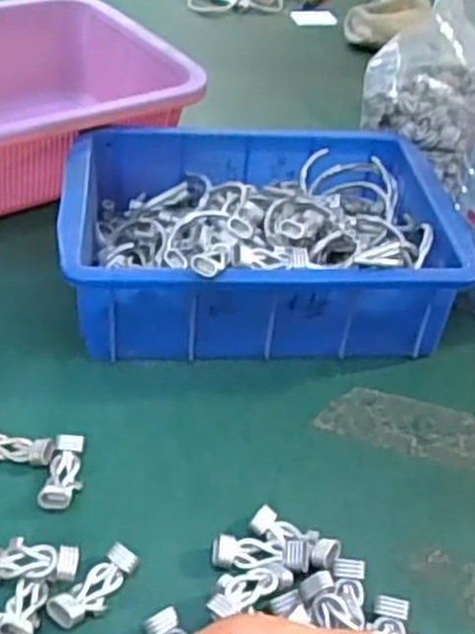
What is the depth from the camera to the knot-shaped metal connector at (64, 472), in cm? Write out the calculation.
Edge pixels: (76, 435), (54, 511)
Real size parallel to the image plane ≈ 4.1 cm
Size in the image = √((76 - 54)² + (511 - 435)²) = 79 px
Focal length ≈ 760 px
Depth = focal length × real size / size in the image = 760 × 4.1 / 79 = 39.4 cm
